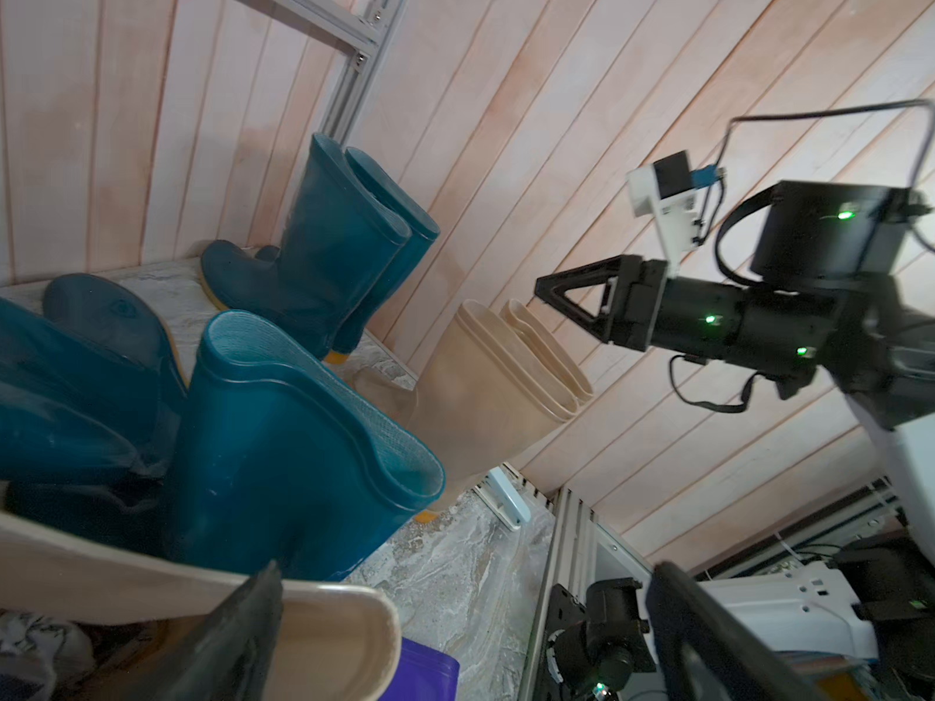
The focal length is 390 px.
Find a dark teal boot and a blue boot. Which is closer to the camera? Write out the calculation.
Dark teal boot: pixel (344, 237), depth ≈ 46.3 cm
Blue boot: pixel (297, 477), depth ≈ 24.2 cm
Compare the depths: 24.2 < 46.3
Closer: blue boot
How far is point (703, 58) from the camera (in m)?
0.513
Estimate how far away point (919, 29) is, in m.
0.445
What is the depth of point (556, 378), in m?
0.462
